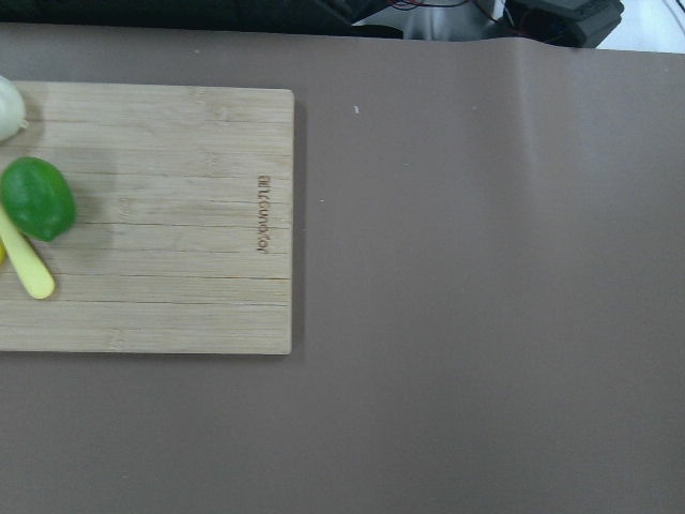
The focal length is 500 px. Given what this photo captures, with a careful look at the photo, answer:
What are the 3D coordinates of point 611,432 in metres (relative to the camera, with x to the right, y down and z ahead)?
(0.237, 0.152, 0.439)

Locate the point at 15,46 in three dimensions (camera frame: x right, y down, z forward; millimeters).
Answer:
(-310, -202, 467)

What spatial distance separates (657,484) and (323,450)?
0.29 m

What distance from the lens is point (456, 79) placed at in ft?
1.59

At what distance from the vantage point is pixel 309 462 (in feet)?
1.39

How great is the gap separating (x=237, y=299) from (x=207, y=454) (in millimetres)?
133

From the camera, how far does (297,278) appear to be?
1.467 ft

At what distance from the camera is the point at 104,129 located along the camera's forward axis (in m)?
0.45

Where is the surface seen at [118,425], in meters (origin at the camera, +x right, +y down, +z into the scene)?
(-0.189, 0.139, 0.418)

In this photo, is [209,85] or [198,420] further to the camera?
[209,85]

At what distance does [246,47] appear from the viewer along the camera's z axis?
18.86 inches

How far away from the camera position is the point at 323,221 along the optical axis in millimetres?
456

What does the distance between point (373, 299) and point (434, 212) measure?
99mm

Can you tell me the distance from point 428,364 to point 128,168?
317 millimetres

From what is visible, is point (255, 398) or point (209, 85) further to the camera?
point (209, 85)

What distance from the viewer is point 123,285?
0.42 meters

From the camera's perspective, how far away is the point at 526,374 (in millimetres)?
443

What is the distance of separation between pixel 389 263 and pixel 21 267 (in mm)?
311

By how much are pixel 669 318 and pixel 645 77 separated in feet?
0.79

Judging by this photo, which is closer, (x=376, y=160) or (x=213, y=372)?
(x=213, y=372)

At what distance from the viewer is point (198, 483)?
1.362 ft
